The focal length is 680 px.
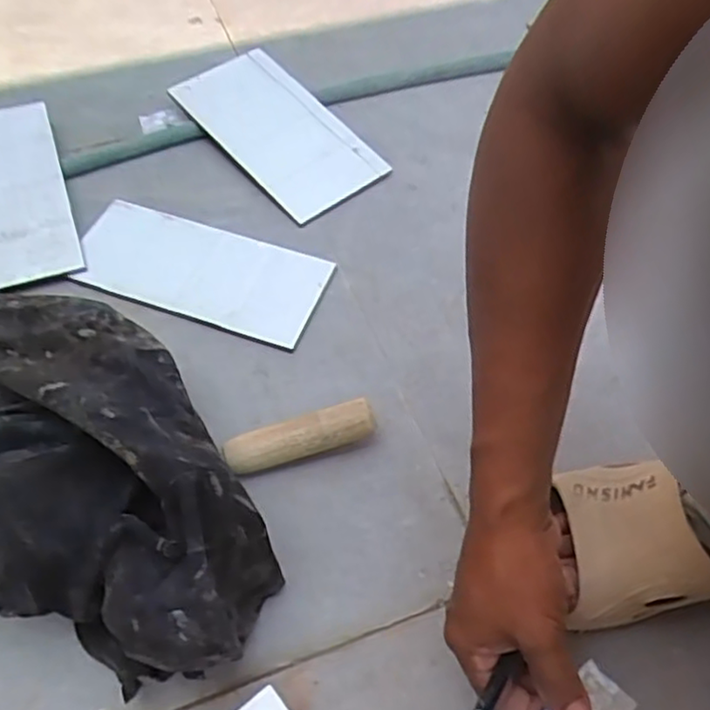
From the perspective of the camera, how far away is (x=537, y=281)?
0.357 m

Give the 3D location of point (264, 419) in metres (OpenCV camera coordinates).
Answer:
(-0.077, 0.056, 0.584)

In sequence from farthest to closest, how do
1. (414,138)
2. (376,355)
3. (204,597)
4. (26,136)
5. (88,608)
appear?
(414,138) > (26,136) > (376,355) > (88,608) > (204,597)

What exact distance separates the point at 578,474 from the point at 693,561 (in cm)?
9.3

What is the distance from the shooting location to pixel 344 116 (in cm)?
79.4

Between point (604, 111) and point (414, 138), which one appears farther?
point (414, 138)

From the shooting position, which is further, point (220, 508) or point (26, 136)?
point (26, 136)

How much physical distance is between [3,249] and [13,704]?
399mm

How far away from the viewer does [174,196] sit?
2.303 feet

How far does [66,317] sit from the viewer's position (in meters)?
0.569

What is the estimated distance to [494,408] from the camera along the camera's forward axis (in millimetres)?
376

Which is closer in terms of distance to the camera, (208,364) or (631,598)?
(631,598)

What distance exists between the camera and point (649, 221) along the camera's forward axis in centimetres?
56.6

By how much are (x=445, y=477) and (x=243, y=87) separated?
1.628ft

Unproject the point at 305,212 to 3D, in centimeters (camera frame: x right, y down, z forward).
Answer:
(-5.2, -15.1, 72.3)

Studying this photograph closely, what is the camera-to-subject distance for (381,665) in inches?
18.68

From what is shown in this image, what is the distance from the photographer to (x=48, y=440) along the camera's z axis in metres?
0.520

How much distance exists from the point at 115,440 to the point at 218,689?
0.183 m

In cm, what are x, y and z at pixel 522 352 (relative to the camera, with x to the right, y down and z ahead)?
(8.9, -0.1, 36.4)

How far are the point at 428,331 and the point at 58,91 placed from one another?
1.717ft

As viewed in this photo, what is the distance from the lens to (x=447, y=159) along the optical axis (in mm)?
774

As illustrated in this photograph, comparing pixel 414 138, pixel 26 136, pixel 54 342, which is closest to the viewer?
pixel 54 342

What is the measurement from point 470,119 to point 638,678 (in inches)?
23.98
